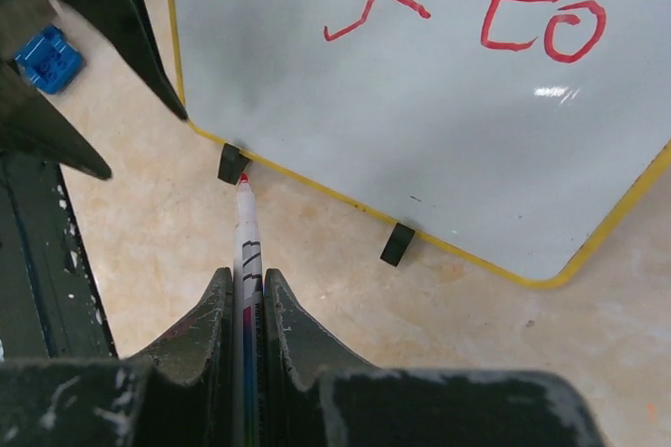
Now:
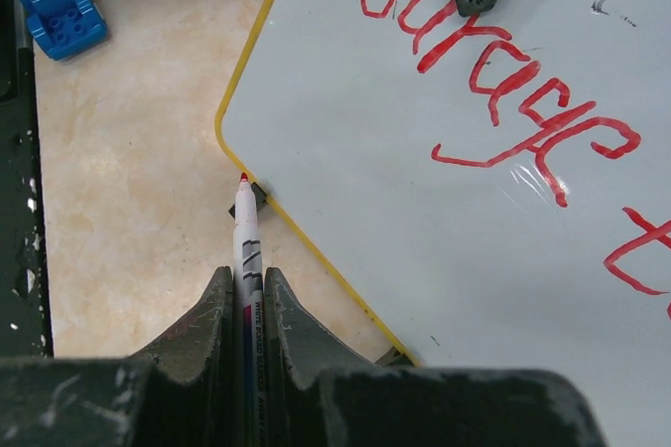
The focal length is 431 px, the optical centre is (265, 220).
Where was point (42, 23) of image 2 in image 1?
[35, 70]
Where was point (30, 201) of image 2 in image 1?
[61, 202]
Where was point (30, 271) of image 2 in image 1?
[72, 252]
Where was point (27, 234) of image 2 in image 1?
[64, 226]
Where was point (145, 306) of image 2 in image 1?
[158, 247]
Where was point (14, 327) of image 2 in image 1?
[71, 296]
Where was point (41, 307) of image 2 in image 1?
[86, 275]
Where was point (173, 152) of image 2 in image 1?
[150, 126]
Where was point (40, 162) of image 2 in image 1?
[61, 172]
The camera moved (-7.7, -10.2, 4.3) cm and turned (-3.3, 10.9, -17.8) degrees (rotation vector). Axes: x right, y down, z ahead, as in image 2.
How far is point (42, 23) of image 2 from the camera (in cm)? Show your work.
Match in image 1: (35, 70)
Lens distortion: small
Without the rotation = (35, 70) rotated by (3.3, -10.9, 17.8) degrees = (-17, -66)
Parallax in y = -66 - 23 = -89 px
Pixels from centre = -66 - 220 = -286 px
Depth = (focal length * move down - pixels from centre * move ahead) / parallax = (431 * (-10.2) - (-286) * 4.3) / (-89) = (-4396.2 - (-1229.8)) / (-89) = -3166.4 / (-89) = 35.6 cm
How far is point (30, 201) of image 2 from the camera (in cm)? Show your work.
Match in image 1: (61, 202)
Lens distortion: small
Without the rotation = (61, 202) rotated by (3.3, -10.9, 17.8) degrees = (-30, 91)
Parallax in y = 91 - 201 = -110 px
Pixels from centre = 91 - 220 = -129 px
Depth = (focal length * move down - pixels from centre * move ahead) / parallax = (431 * (-10.2) - (-129) * 4.3) / (-110) = (-4396.2 - (-554.7)) / (-110) = -3841.5 / (-110) = 34.9 cm
